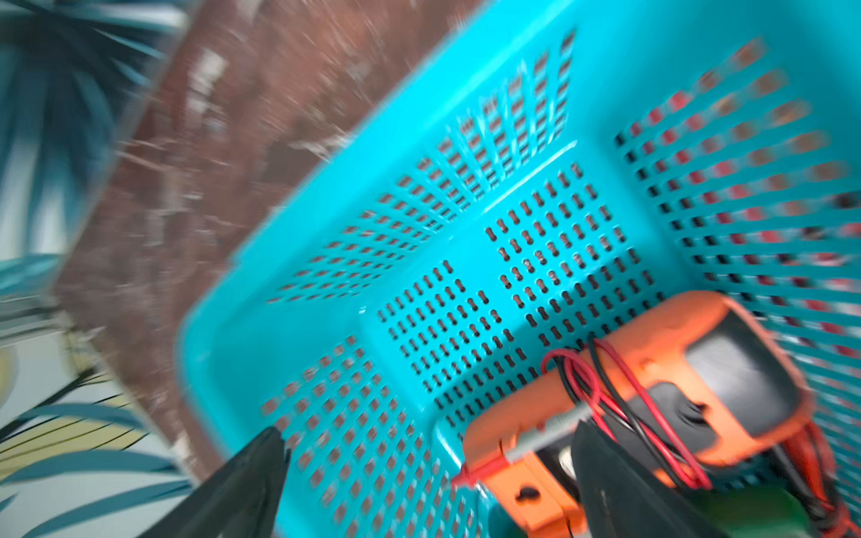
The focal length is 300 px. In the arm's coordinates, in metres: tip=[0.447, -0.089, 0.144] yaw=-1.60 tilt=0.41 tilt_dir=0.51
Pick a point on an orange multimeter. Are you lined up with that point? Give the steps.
Orange multimeter: pixel (652, 354)
Going straight down, the gripper lands at: (467, 322)
Gap right in the image ≈ 0.095 m
Gap up in the image ≈ 0.004 m
Image right, in the arm's axes = (cos(yaw), sin(yaw)) = (cos(-1.60), sin(-1.60)) = (-0.029, -1.000)
Image up, in the arm's axes = (-sin(yaw), cos(yaw)) = (1.000, -0.029)
Move = gap right × image right + gap up × image up = 0.095 × (-0.029, -1.000) + 0.004 × (1.000, -0.029) = (0.001, -0.095) m
Target = tip + move = (0.447, -0.089) + (0.001, -0.095) = (0.448, -0.184) m
Distance to move = √(0.001² + (-0.095)²) = 0.095 m
Lined up (within 0.02 m)? 0.095 ≥ 0.02, so no
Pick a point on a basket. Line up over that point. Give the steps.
Basket: pixel (372, 154)
Going straight down, the gripper lands at: (467, 322)
Gap right in the image ≈ -0.026 m
Gap up in the image ≈ 0.086 m
Image right, in the arm's axes = (cos(yaw), sin(yaw)) = (cos(-1.60), sin(-1.60)) = (-0.029, -1.000)
Image up, in the arm's axes = (-sin(yaw), cos(yaw)) = (1.000, -0.029)
Move = gap right × image right + gap up × image up = -0.026 × (-0.029, -1.000) + 0.086 × (1.000, -0.029) = (0.087, 0.024) m
Target = tip + move = (0.447, -0.089) + (0.087, 0.024) = (0.534, -0.065) m
Distance to move = √(0.087² + 0.024²) = 0.090 m
Lined up before moving (within 0.02 m)? 0.090 ≥ 0.02, so no
